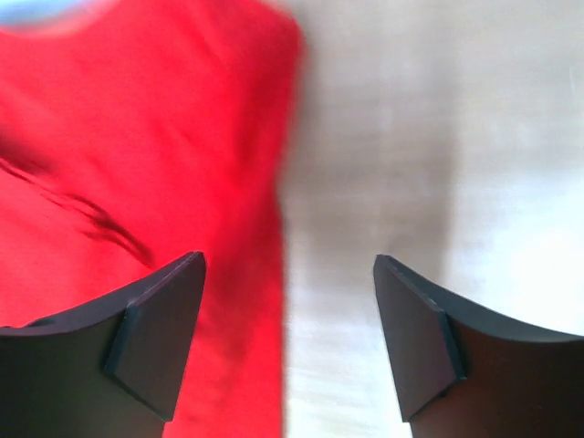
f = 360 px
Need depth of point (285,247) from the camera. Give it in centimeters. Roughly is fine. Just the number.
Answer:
17
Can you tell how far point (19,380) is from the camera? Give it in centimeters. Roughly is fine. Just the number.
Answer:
5
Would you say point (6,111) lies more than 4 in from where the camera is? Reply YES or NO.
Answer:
YES
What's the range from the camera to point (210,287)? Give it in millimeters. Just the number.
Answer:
185
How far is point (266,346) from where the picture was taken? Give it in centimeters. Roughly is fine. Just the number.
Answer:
18
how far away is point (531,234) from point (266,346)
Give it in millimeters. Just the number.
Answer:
129
